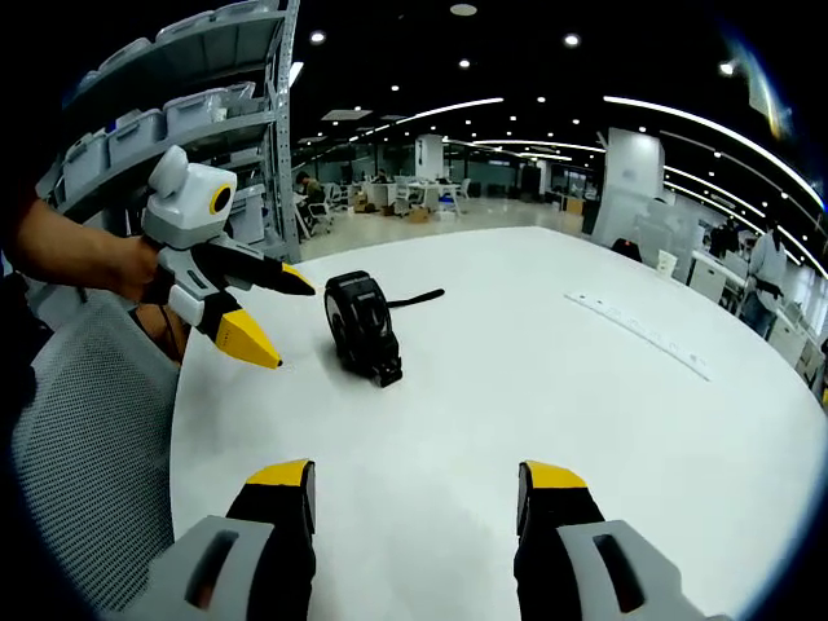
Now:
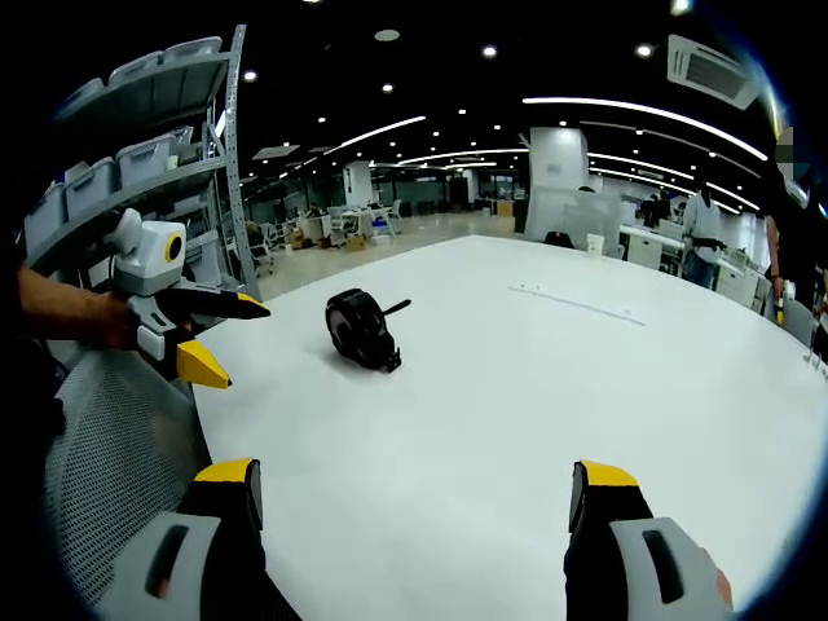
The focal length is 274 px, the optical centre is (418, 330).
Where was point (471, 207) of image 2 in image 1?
[541, 199]
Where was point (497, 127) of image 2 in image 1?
[576, 121]
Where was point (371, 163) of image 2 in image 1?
[445, 139]
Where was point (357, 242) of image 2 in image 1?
[421, 215]
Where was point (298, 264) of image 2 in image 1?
[358, 227]
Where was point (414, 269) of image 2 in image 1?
[462, 254]
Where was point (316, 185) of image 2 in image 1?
[387, 152]
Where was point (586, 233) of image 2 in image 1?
[658, 249]
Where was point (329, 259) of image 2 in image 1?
[390, 227]
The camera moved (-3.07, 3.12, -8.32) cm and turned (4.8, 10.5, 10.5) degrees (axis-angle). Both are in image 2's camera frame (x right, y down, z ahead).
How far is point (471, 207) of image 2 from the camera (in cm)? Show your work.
Match in image 1: (541, 199)
Lens distortion: too large to triangulate
Estimated depth ≈ 541.1 cm
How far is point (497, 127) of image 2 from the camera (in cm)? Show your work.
Match in image 1: (576, 121)
Lens distortion: too large to triangulate
Estimated depth ≈ 416.5 cm
